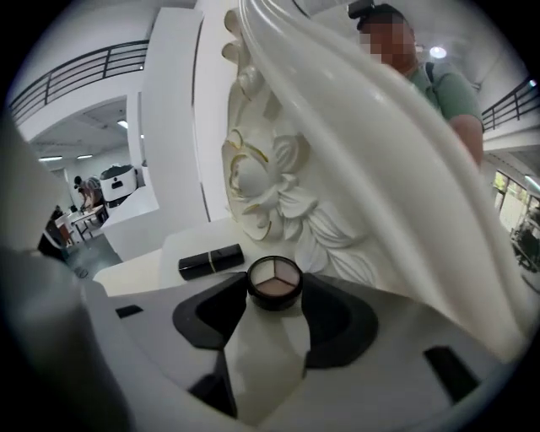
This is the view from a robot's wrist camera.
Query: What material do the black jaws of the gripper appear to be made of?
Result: Plastic or rubber
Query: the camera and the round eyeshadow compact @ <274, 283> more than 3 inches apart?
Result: Yes.
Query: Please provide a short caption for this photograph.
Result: Gripper at a white ornate dressing table
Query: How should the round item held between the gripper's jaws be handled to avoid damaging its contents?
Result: Gently, without dropping it
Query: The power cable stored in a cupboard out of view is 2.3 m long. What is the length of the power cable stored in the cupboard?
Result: The power cable is 2.3 m long.
